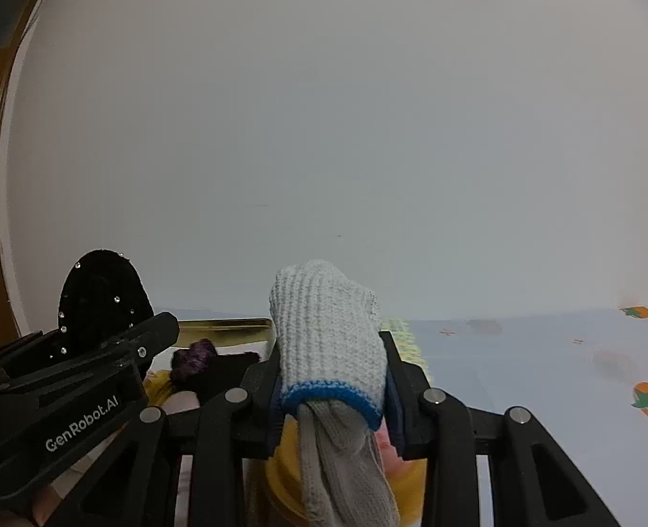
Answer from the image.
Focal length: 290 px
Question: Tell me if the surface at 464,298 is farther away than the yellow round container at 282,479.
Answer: Yes

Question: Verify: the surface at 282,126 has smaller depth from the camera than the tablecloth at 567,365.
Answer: No

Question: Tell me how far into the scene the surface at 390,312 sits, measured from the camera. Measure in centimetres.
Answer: 41.3

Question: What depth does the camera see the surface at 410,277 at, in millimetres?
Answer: 394

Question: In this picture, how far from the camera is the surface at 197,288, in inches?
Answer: 18.8

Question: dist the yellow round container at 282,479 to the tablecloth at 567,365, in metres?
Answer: 0.313

